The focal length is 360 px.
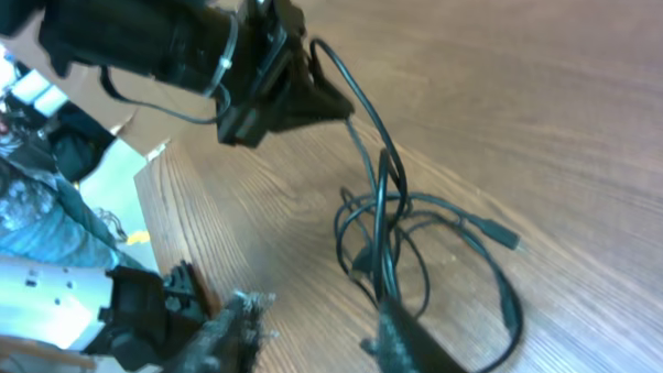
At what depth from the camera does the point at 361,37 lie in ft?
2.467

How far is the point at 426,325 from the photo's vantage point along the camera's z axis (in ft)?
1.216

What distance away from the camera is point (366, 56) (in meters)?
0.704

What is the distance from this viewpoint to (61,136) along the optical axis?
3.192m

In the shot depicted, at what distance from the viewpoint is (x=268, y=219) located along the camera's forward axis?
0.562m

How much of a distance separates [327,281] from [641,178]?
35.0cm

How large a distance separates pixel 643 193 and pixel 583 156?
65 millimetres

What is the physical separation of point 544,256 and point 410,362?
1.158ft

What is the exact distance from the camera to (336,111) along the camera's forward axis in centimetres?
28.1

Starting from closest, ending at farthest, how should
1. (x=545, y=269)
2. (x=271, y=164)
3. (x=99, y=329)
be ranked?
1. (x=99, y=329)
2. (x=545, y=269)
3. (x=271, y=164)

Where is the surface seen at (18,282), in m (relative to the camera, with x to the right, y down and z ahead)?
(-0.263, 0.080, 0.292)

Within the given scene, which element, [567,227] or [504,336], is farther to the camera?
[567,227]

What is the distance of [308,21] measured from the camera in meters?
0.917

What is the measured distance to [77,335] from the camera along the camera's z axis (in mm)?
321

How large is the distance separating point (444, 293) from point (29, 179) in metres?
1.298

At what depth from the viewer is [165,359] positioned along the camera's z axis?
384mm

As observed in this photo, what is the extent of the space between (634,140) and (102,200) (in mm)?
3238

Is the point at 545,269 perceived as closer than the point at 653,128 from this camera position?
Yes

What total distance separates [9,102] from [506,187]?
1.395 meters

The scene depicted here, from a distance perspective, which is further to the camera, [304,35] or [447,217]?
[447,217]

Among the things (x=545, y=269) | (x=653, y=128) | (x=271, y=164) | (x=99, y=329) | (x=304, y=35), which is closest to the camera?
(x=304, y=35)

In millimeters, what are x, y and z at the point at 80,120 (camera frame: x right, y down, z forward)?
(-2289, -605, 3171)

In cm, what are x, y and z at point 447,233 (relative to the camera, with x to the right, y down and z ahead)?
(13.4, 5.4, 41.7)
